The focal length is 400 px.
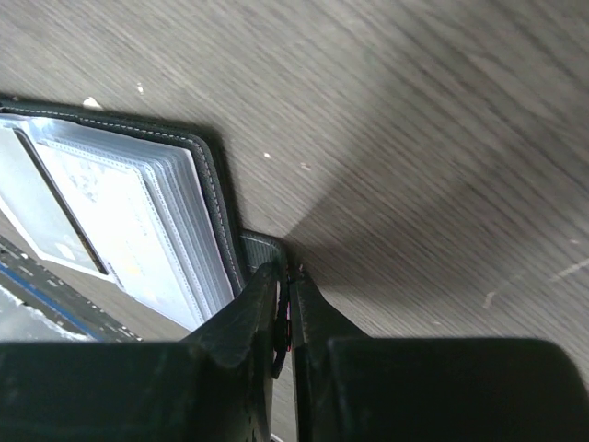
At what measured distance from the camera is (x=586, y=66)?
0.070 metres

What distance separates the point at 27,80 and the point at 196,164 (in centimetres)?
7.7

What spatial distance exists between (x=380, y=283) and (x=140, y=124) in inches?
3.71

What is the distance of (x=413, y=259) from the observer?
0.119 m

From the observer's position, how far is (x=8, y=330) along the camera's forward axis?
1.600 ft

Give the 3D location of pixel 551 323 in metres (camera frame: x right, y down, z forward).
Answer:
(0.073, 0.029, 0.112)

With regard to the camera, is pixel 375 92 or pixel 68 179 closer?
pixel 375 92

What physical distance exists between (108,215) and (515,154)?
0.430 feet

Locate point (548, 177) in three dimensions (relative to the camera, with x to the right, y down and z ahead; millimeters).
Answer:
(55, -9, 86)

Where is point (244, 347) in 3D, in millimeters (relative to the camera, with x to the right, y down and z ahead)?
(-9, 23, 73)

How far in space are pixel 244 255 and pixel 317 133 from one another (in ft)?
0.215

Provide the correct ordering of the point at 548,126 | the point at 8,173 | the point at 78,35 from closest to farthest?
the point at 548,126 → the point at 78,35 → the point at 8,173

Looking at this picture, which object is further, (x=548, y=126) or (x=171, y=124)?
(x=171, y=124)

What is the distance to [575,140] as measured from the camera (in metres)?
0.079

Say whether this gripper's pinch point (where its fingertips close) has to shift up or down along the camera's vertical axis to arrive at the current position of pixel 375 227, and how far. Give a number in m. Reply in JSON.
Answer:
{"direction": "up", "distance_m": 0.018}

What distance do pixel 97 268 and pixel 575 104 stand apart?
200 mm

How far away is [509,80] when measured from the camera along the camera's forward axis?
3.03 inches

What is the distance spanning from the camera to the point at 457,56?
78 mm

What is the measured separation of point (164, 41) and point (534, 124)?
0.091 meters

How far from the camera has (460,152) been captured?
9.1 cm

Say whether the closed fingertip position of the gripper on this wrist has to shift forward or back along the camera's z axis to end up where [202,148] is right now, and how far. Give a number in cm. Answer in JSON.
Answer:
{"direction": "back", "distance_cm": 2.8}

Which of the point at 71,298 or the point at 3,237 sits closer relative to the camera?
the point at 3,237

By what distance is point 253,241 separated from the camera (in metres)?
0.144

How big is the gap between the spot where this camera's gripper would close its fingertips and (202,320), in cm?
4.6

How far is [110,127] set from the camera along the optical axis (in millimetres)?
134

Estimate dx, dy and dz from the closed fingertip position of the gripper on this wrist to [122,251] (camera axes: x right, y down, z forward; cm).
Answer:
(-6.5, -0.7, 1.2)

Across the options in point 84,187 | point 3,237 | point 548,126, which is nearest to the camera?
point 548,126
